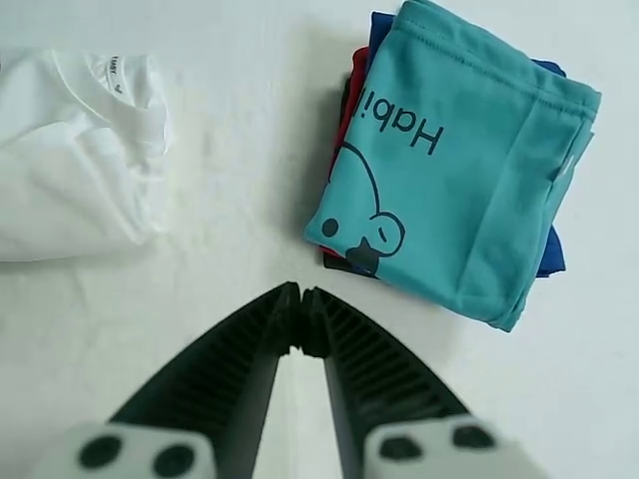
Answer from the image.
**What depth would a depth sensor at the camera report for point (316, 23) (meters)? Round it. Just the number.**
0.36

**Depth of point (178, 51) minus depth of point (403, 216) (meters)? Round it. Just the number.**
0.04

**how far is point (134, 57) from point (316, 23) in real life
[meters] Round it. Just the number.**
0.14

**Quick sanity check: point (134, 57) more than 0.2 m out from the camera? True or false?**
True.

**Need depth of point (124, 341) from the camera. [meters] Round it. Just the number.**
0.29

**Point (625, 146) — depth (meters)? Round it. Just the number.**
0.40

